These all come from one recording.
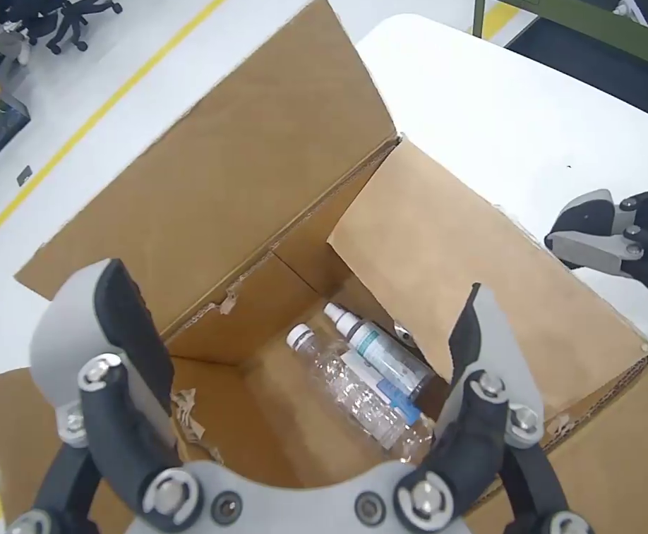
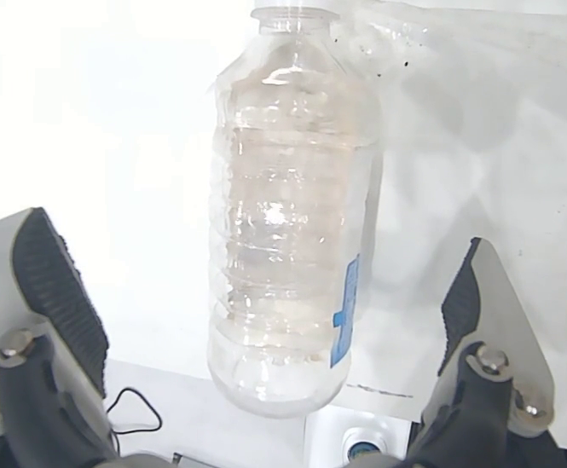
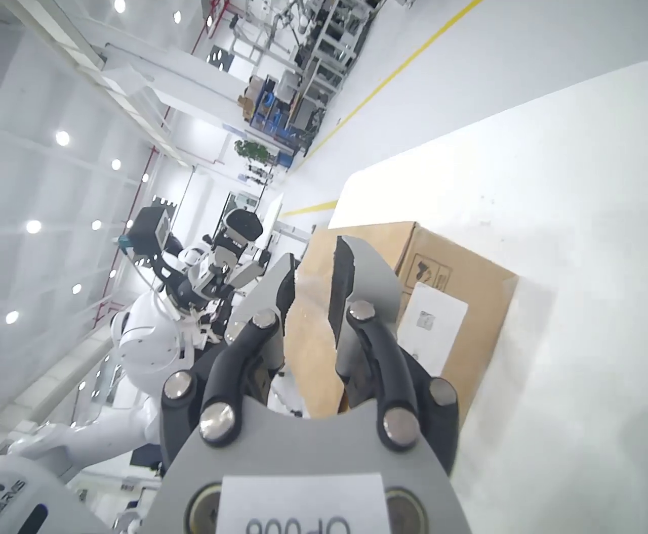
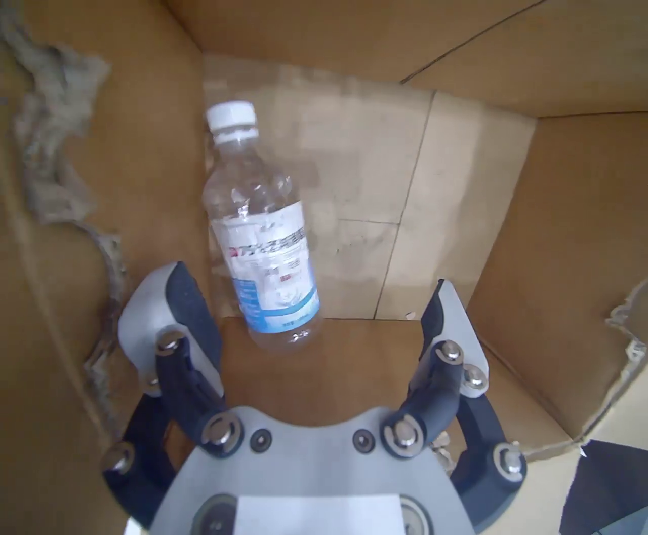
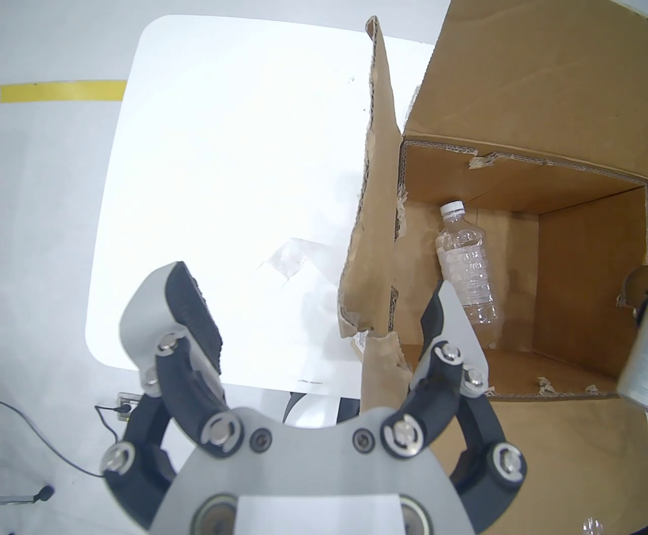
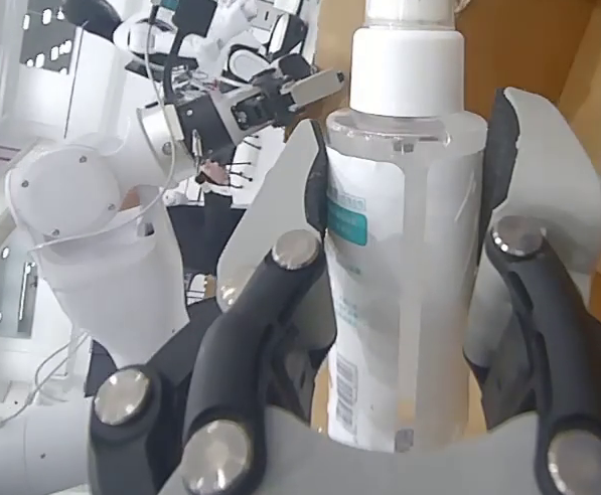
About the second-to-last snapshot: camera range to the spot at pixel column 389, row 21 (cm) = 100.9
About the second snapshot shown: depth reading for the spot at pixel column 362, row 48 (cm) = 17.0
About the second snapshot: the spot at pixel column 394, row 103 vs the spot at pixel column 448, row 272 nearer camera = spot at pixel column 394, row 103
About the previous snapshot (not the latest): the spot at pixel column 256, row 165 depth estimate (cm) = 37.3
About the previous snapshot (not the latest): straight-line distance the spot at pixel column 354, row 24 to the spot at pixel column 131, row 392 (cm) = 184.5
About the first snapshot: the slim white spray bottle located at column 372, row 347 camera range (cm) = 35.7
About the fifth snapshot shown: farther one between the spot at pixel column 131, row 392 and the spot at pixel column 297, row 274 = spot at pixel column 131, row 392
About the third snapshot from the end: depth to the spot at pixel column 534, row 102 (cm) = 17.5
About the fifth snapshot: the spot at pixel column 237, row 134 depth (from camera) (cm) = 37.3
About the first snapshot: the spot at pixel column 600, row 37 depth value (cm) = 66.7
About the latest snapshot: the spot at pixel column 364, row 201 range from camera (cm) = 10.6
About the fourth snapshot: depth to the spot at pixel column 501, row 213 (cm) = 24.0
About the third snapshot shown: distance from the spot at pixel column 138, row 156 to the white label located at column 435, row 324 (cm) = 945.0
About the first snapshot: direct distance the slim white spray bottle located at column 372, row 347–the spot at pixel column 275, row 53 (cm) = 27.7
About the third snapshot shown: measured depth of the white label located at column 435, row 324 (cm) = 24.0
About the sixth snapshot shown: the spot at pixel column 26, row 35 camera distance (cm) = 746.2
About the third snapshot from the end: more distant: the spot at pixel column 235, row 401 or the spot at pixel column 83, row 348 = spot at pixel column 235, row 401
